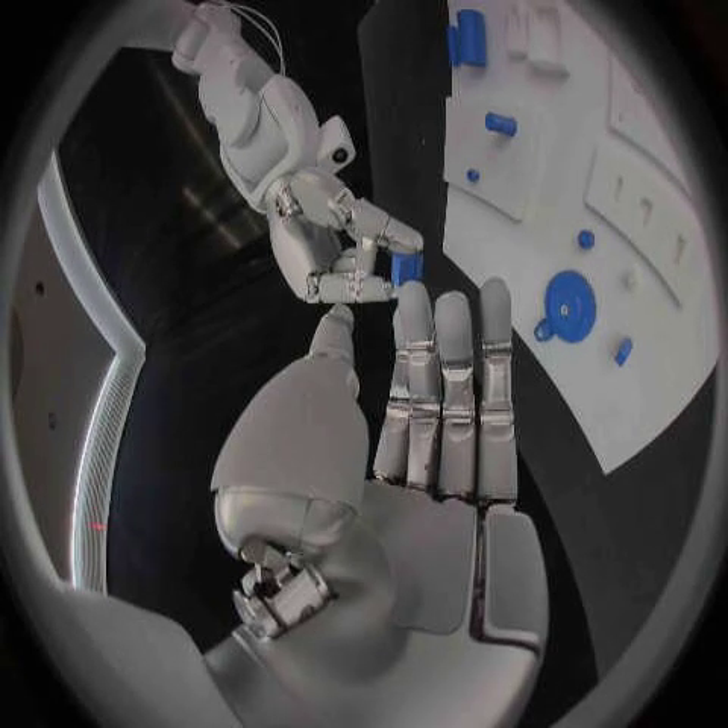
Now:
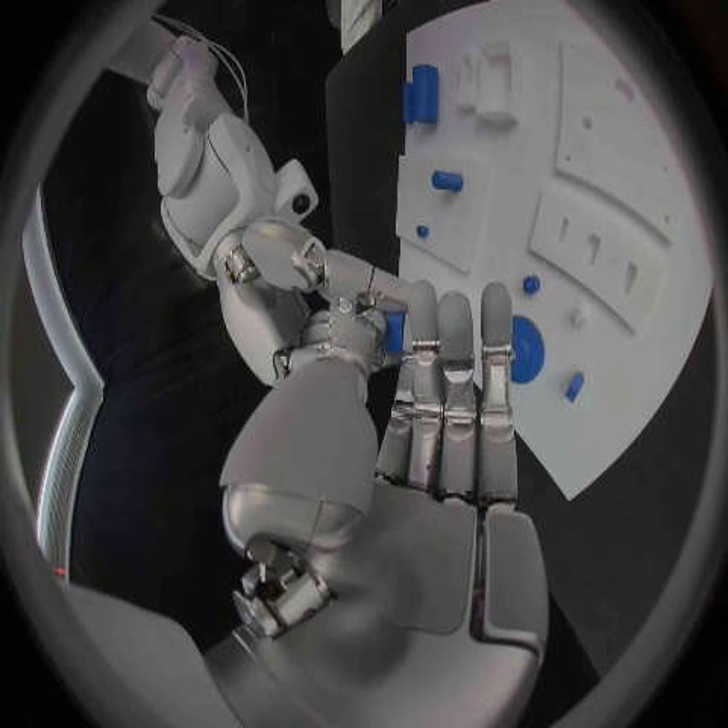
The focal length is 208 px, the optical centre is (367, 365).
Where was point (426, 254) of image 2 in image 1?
[476, 199]
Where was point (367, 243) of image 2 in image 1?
[412, 188]
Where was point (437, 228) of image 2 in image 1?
[488, 173]
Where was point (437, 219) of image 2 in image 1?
[488, 164]
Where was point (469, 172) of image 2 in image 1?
[522, 118]
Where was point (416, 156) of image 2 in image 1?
[464, 99]
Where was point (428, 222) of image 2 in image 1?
[479, 166]
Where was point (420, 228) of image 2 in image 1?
[471, 172]
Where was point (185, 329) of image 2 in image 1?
[223, 286]
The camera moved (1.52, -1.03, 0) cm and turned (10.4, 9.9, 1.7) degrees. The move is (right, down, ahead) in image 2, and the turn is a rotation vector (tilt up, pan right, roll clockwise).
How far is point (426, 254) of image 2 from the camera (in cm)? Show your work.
Match in image 1: (476, 199)
Lens distortion: too large to triangulate
Estimated depth ≈ 26.5 cm
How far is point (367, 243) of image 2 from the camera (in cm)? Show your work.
Match in image 1: (412, 188)
Lens distortion: too large to triangulate
Estimated depth ≈ 39.9 cm
